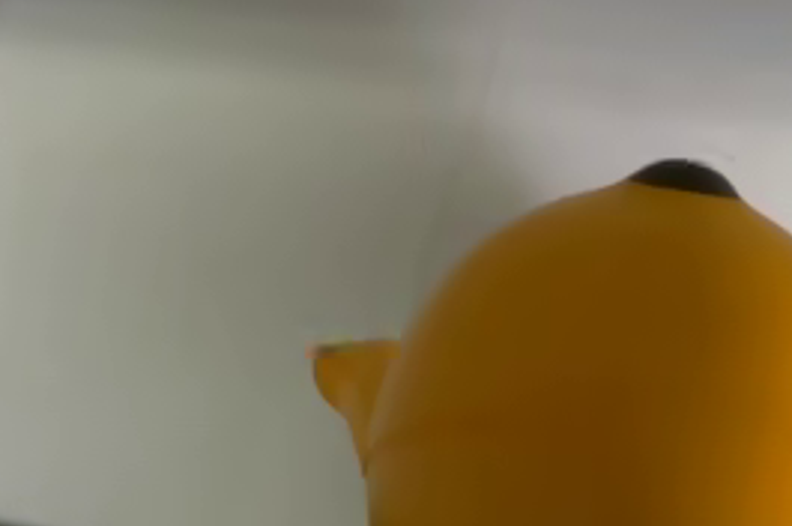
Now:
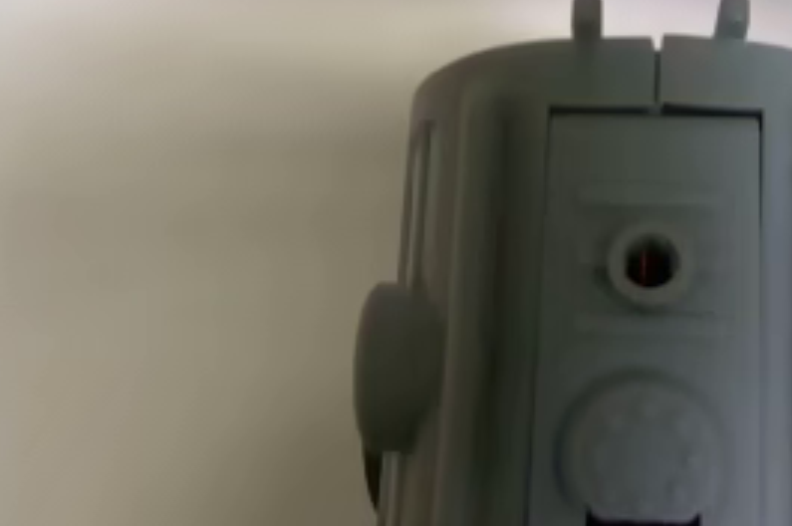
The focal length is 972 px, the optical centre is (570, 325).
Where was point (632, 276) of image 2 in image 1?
out of view
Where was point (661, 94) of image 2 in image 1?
out of view
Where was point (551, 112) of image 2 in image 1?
out of view
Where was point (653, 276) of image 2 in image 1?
out of view
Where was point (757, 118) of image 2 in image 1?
out of view
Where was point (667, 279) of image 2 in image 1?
out of view
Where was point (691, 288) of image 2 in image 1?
out of view
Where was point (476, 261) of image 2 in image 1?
out of view
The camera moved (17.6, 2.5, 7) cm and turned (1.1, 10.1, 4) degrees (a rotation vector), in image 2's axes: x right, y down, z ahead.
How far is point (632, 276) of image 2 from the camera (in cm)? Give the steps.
Same point in image 1: out of view, so can't triangulate
Depth by eye ≈ 8.0 cm
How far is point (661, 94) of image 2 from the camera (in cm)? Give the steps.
Same point in image 1: out of view, so can't triangulate
Depth by eye ≈ 8.2 cm
